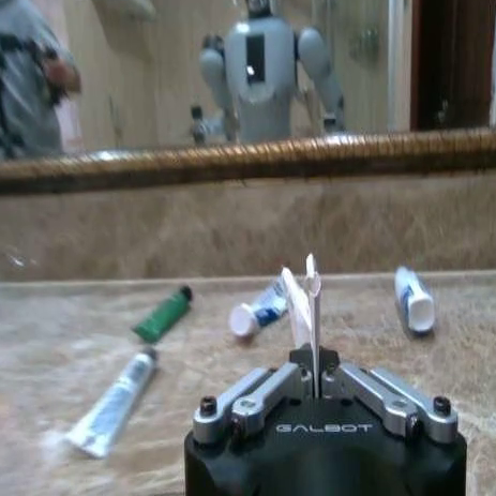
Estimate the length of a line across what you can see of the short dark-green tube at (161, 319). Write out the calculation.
Physical size ≈ 9.6 cm
Edge pixels: (141, 337), (192, 293)
Apparent size = √((192 - 141)² + (337 - 293)²) = 67 px
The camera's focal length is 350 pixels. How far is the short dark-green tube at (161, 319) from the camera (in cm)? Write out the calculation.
Distance from the camera = focal length · physical size / apparent size = 350 · 9.6 / 67 = 50.1 cm
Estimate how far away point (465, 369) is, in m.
0.376
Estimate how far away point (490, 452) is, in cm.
28.3
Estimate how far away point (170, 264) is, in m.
0.638
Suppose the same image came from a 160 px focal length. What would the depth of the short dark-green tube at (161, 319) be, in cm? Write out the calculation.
Distance from the camera = focal length · physical size / apparent size = 160 · 9.6 / 67 = 22.9 cm
